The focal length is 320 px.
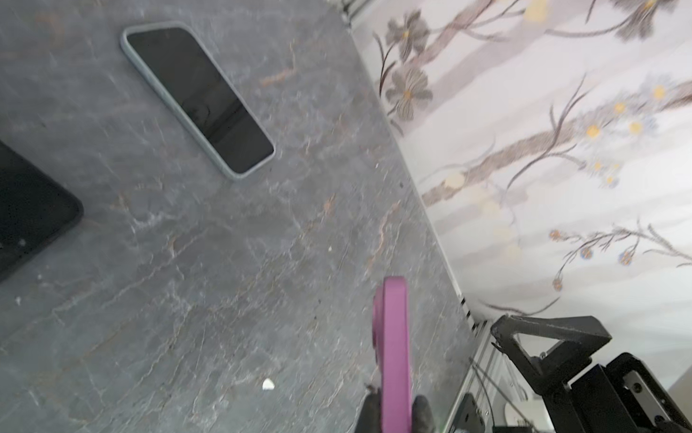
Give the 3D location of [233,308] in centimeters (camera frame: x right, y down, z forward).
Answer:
(-10.1, 8.1, 31.4)

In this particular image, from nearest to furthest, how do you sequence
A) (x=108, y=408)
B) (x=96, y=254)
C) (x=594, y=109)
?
(x=108, y=408)
(x=96, y=254)
(x=594, y=109)

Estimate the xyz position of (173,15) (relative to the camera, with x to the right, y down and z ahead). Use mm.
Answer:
(-177, -197, 378)

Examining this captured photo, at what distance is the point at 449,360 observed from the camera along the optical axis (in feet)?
1.739

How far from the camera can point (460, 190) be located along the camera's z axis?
0.668m

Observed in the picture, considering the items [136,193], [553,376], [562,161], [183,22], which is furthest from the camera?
[562,161]

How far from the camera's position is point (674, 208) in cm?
45.4

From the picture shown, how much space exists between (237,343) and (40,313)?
12.9cm

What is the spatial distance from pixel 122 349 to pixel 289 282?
0.488 feet

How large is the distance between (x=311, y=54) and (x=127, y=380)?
1.515 ft

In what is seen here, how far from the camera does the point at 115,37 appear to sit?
1.076ft

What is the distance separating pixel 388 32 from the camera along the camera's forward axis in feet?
2.265

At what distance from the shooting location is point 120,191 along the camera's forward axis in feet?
0.943

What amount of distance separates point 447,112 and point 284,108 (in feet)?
1.191

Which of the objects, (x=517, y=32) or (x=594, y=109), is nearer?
(x=594, y=109)

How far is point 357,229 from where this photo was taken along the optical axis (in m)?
0.472

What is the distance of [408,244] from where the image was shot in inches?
21.90

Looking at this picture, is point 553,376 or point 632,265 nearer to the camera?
point 553,376

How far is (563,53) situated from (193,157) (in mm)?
586

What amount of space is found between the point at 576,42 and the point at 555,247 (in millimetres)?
348

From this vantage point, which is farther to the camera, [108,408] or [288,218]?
[288,218]

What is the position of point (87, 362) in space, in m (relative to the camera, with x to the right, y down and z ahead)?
(-0.168, 0.091, 0.240)

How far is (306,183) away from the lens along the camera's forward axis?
0.431 meters
